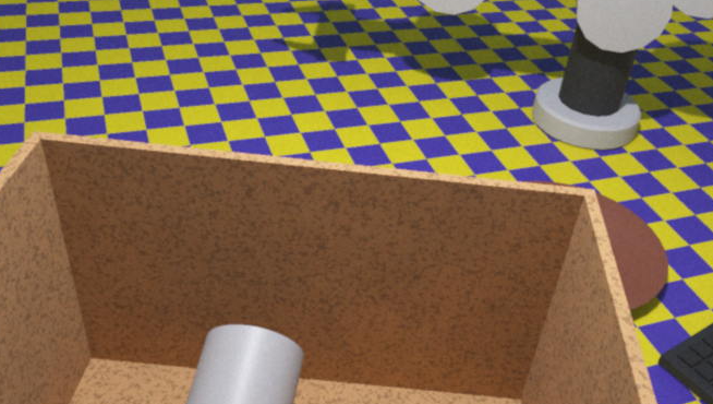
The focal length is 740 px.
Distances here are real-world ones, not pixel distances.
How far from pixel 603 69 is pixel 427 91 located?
0.249 meters

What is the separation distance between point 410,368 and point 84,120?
550mm

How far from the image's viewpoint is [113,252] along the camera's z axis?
0.557 m

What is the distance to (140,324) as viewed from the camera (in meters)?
0.602

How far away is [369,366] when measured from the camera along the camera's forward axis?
2.002 ft

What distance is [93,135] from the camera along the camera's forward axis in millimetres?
904

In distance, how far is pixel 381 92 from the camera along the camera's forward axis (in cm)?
104.0

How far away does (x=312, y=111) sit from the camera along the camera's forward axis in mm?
984

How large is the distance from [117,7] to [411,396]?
0.864 metres

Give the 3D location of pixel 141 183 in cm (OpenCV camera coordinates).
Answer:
(-14.7, -1.2, 51.6)

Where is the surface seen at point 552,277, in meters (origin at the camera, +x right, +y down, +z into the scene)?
(0.144, 0.056, 0.536)

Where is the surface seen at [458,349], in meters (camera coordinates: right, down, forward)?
(0.082, 0.119, 0.590)

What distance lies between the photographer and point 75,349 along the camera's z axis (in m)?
0.596

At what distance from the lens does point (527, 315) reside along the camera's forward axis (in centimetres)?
56.1

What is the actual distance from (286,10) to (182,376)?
0.774 metres

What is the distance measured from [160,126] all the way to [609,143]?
57.4cm

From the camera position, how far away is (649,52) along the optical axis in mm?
1214
